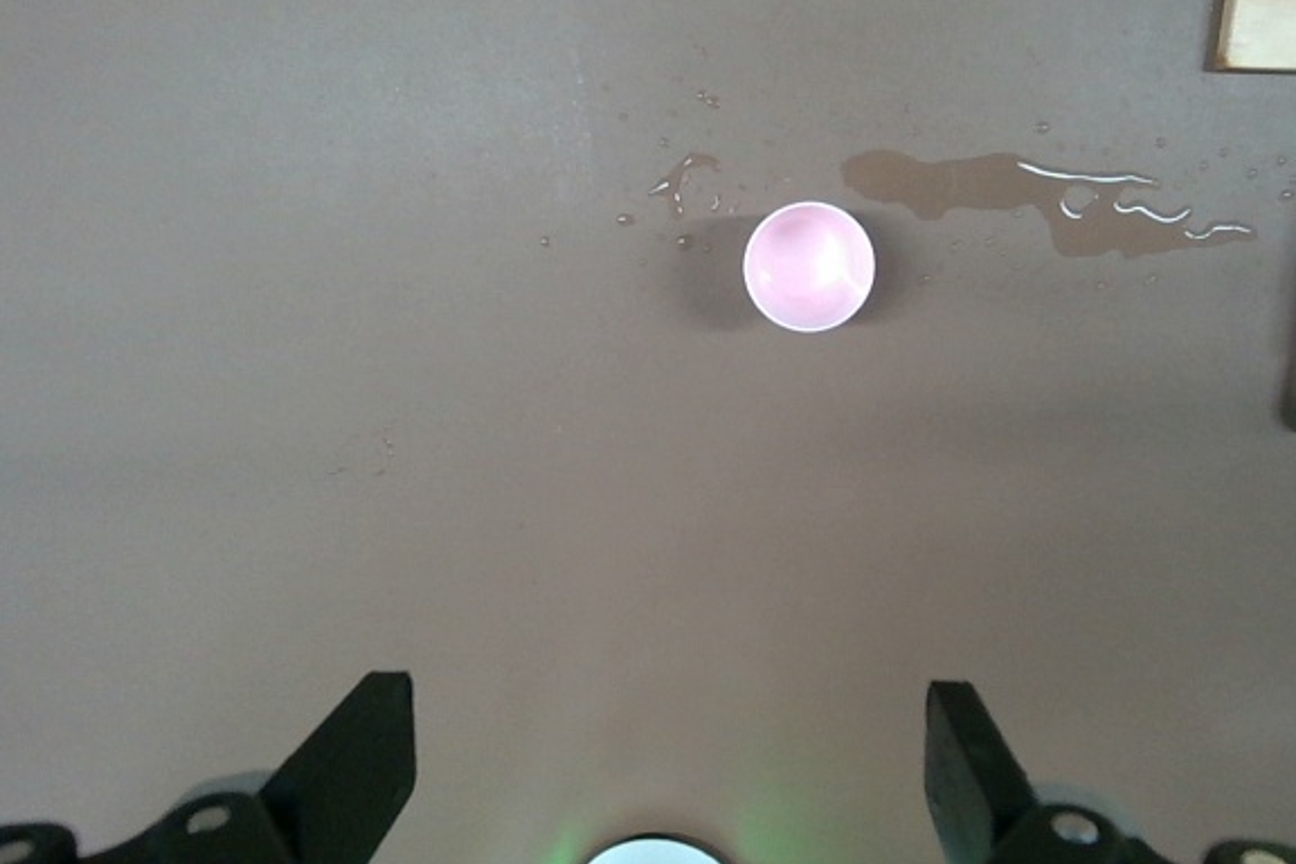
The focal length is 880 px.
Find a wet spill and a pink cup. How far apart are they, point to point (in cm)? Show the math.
Wet spill: pixel (1096, 214), depth ≈ 58.7 cm
Pink cup: pixel (806, 255), depth ≈ 55.2 cm
Difference in the image plane ≈ 20.2 cm
Depth difference = 58.7 - 55.2 = 3.5 cm
Total distance = √(difference in the image plane² + depth difference²) = √(20.2² + 3.5²) = 20.5 cm
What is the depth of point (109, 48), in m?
0.573
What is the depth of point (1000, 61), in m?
0.563
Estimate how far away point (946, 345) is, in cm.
61.3
